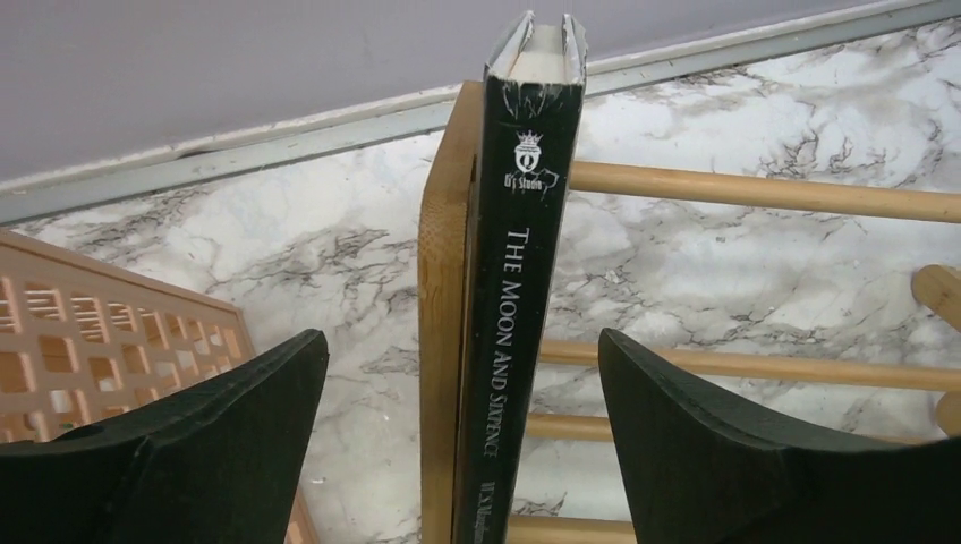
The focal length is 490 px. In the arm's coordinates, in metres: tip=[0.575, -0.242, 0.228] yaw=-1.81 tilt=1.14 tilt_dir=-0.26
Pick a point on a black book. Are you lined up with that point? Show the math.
Black book: at (512, 283)
Spot straight below the gripper: (461, 339)
Error right in the image ≈ 0.010 m
Error up in the image ≈ 0.004 m
Image right, in the arm's axes = (cos(yaw), sin(yaw)) = (cos(-1.81), sin(-1.81)) = (-0.237, -0.972)
Image up, in the arm's axes = (-sin(yaw), cos(yaw)) = (0.972, -0.237)
Move = error right × image right + error up × image up = 0.010 × (-0.237, -0.972) + 0.004 × (0.972, -0.237) = (0.002, -0.011) m
New position = tip + move = (0.575, -0.242) + (0.002, -0.011) = (0.577, -0.253) m
Distance to move = √(0.002² + (-0.011)²) = 0.011 m
Lined up (within 0.02 m)? 0.011 < 0.02, so yes
